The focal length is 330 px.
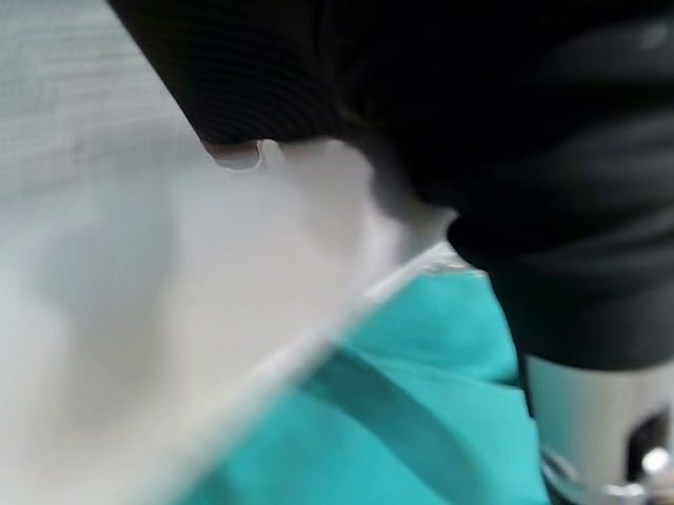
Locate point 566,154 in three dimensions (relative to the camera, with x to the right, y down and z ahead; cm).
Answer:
(3.1, -1.6, 4.6)

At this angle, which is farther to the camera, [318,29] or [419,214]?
[419,214]

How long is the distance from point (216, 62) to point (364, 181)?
0.09 m

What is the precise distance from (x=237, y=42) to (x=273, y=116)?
0.065 feet

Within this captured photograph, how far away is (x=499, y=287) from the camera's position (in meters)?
0.06

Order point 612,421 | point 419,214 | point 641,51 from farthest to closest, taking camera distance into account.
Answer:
point 419,214 → point 612,421 → point 641,51

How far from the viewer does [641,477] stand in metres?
0.06

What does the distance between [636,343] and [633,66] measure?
0.125ft

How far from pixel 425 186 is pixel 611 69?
3.0 cm

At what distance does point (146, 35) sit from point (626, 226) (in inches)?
3.10

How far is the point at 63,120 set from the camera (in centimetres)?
45.5

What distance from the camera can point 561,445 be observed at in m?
0.07

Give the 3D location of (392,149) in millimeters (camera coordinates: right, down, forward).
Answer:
(10, -25, 67)

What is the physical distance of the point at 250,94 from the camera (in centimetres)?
6.3

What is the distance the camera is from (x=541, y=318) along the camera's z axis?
0.06 m

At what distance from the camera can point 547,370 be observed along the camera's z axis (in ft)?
0.20

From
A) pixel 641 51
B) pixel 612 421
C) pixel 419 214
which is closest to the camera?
pixel 641 51

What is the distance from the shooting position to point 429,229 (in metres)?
0.11

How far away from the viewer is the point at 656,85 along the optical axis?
0.04 metres

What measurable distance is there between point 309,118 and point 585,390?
73mm

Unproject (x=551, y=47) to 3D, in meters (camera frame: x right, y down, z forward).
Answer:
(0.023, -0.026, 0.037)

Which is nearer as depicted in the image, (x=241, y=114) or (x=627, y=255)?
(x=627, y=255)

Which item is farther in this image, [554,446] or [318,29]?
[554,446]
